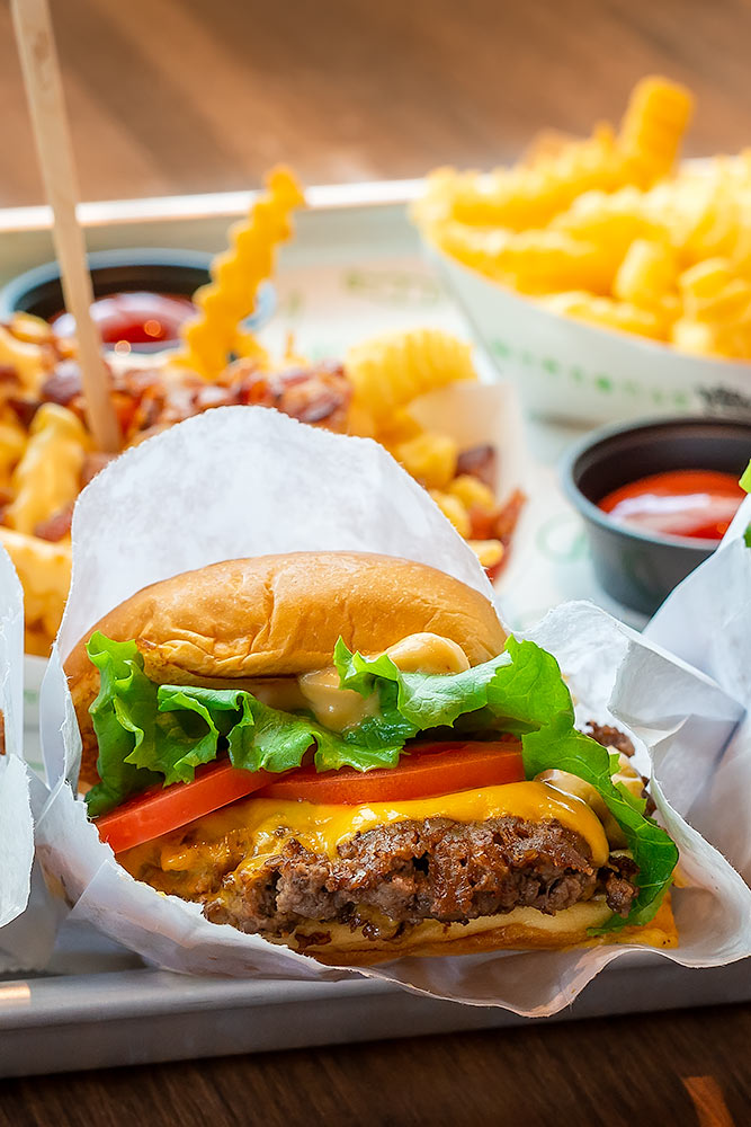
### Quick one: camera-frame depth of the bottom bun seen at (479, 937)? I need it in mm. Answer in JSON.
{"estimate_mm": 454}

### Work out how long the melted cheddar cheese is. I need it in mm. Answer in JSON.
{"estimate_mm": 100}

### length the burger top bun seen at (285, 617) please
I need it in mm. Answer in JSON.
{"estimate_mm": 93}

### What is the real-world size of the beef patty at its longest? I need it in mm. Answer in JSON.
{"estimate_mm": 89}

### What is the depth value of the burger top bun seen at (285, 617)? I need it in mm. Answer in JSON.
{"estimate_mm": 463}

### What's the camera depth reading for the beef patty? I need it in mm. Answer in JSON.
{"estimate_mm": 432}

